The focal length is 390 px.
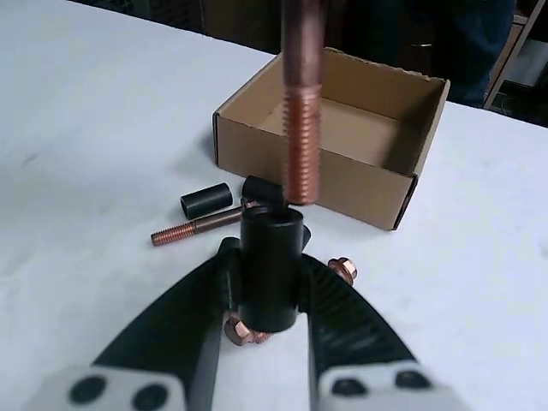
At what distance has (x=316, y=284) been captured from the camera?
12.1cm

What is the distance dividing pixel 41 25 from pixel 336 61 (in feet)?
1.222

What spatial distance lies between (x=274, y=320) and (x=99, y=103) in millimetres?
322

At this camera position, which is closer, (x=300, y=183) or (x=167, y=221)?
(x=300, y=183)

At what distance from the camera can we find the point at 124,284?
23.6cm

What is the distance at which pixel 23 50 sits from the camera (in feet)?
1.416

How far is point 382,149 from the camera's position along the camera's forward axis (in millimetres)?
369

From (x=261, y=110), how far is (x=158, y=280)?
0.205 meters

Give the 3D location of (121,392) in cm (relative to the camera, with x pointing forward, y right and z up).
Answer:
(7.4, -3.0, -3.6)

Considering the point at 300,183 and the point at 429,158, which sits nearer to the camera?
the point at 300,183

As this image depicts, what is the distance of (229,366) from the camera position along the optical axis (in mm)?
207

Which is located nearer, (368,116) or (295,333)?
(295,333)

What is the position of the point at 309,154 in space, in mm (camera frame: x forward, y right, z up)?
(105, 8, 14)

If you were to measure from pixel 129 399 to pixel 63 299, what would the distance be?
18.3 centimetres

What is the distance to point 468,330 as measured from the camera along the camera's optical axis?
0.762 feet

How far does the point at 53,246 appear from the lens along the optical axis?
251 mm

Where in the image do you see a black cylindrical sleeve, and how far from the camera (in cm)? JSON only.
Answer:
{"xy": [272, 265], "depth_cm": 12.7}

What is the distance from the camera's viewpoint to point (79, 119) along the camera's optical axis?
348 millimetres
